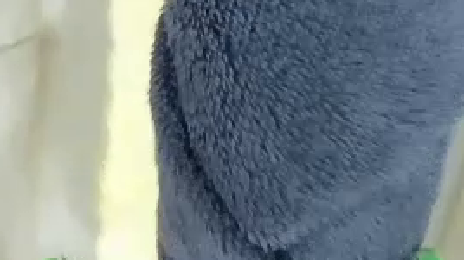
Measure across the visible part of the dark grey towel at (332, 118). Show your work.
Real size ≈ 5.9 cm
Edge pixels: (153, 107), (454, 126)
Size in the image = √((454 − 153)² + (126 − 107)²) = 302 px
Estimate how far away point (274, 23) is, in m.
0.107
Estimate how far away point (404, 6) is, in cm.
10.6
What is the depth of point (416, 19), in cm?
10.7
